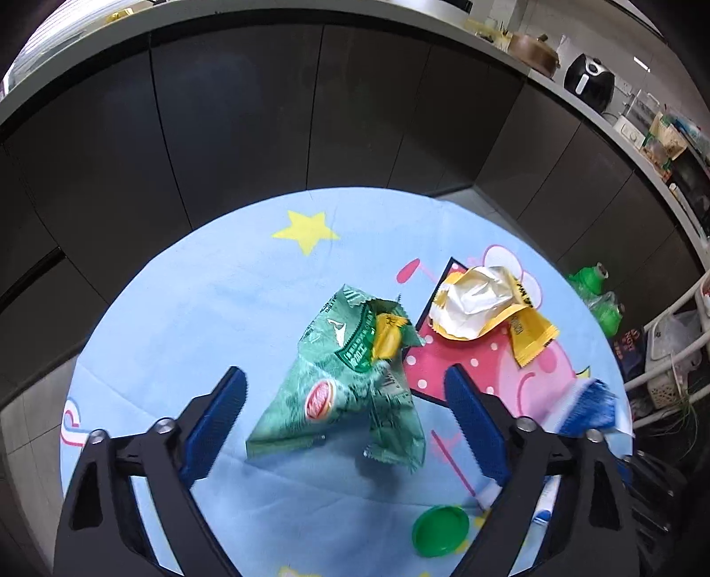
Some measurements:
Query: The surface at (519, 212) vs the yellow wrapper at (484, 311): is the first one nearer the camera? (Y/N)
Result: N
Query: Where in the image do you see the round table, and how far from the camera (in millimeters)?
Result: (178, 320), 161 mm
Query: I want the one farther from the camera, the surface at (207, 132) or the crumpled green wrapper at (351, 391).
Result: the surface at (207, 132)
